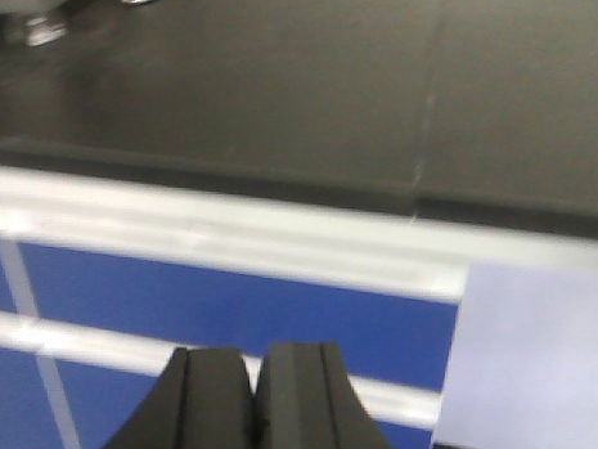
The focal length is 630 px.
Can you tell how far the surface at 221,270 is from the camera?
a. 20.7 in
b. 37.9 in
a
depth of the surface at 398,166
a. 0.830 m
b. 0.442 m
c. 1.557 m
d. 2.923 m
b
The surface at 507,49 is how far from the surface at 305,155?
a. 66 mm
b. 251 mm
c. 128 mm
b
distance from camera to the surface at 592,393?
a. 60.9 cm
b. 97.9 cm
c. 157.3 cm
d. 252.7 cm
b
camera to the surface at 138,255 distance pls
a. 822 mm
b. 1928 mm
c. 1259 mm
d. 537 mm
d
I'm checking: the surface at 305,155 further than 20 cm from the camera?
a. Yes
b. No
a
